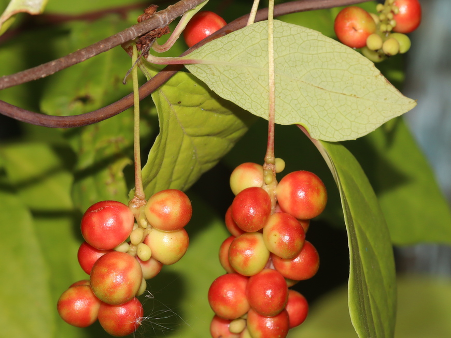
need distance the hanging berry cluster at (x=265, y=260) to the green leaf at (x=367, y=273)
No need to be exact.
17 mm.
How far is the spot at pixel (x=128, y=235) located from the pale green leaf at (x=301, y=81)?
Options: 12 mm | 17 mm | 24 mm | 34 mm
34 mm
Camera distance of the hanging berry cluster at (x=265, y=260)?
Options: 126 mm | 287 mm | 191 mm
126 mm
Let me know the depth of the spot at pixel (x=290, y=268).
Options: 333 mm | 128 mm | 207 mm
128 mm
